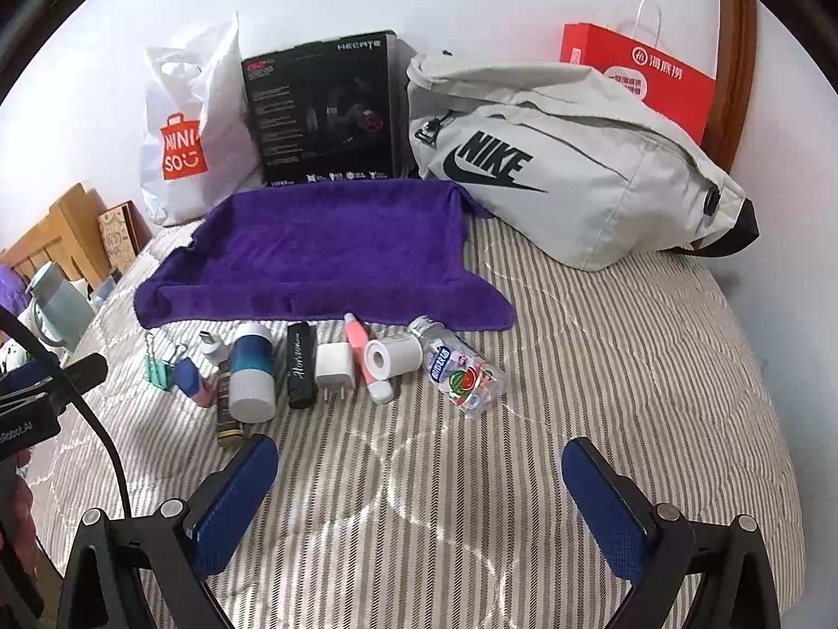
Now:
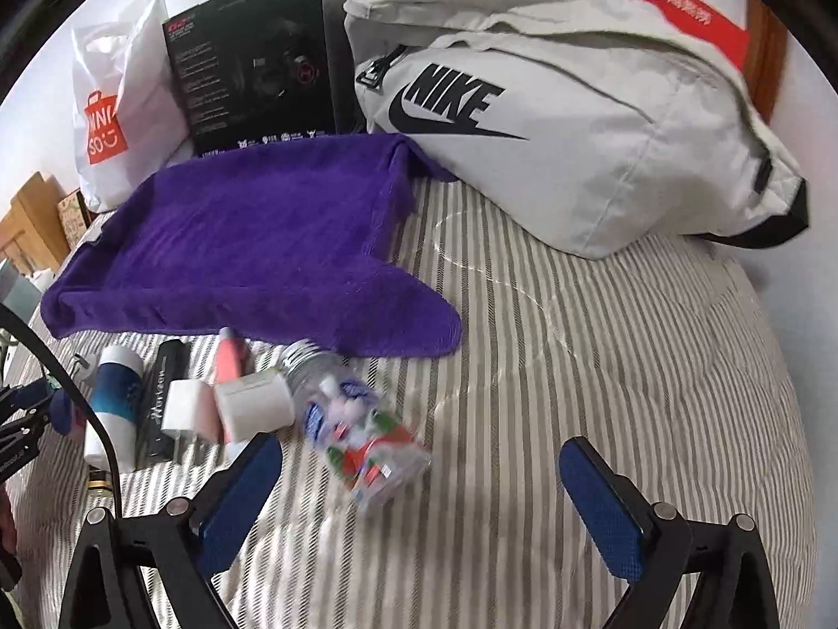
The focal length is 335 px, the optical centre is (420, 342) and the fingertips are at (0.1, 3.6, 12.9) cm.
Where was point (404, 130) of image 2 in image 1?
[455, 179]
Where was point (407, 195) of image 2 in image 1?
[464, 228]
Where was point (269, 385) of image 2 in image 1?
[409, 340]
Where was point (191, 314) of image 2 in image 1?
[321, 302]
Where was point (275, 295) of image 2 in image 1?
[402, 289]
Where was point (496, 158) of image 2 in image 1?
[525, 204]
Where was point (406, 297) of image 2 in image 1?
[481, 295]
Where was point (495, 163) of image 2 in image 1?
[524, 208]
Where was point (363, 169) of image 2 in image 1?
[425, 206]
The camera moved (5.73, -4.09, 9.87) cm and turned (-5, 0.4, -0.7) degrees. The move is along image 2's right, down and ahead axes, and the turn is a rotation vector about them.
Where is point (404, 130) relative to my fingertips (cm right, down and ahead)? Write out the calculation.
Match in image 1: (455, 179)
Lens distortion: too large to triangulate
Depth ≈ 25.4 cm
Right of the camera ≈ -1.5 cm
Down from the camera ≈ -18.8 cm
From the fingertips = (right, down, depth) - fingertips = (-1.5, -18.8, 25.4) - (0.1, 3.6, 12.9) = (-1.6, -22.4, 12.5) cm
Between the fingers? no
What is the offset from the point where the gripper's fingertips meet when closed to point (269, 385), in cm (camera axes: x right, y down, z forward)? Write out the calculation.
Match in image 1: (409, 340)
Lens distortion: too large to triangulate
Depth ≈ 13.8 cm
Right of the camera ≈ -6.8 cm
Down from the camera ≈ 2.0 cm
From the fingertips = (right, down, depth) - fingertips = (-6.8, 2.0, 13.8) - (0.1, 3.6, 12.9) = (-6.9, -1.6, 0.9) cm
Between the fingers? no
